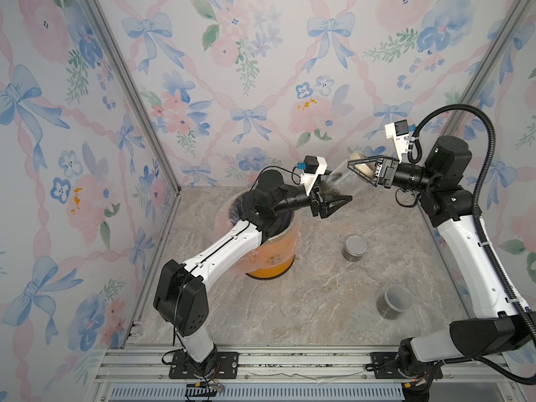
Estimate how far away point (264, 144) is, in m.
1.083
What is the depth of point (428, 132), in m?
1.032
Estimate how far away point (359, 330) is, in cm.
82.6
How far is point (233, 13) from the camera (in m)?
0.743
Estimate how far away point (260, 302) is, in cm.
88.4
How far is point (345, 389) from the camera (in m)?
0.725
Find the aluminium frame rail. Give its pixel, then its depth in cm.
(257, 376), 74.4 cm
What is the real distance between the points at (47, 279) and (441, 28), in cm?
126.4
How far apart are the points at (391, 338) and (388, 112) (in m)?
0.822
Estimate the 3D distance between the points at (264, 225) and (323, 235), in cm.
53.5
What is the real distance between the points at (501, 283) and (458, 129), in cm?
77.9
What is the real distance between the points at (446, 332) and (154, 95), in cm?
113.6
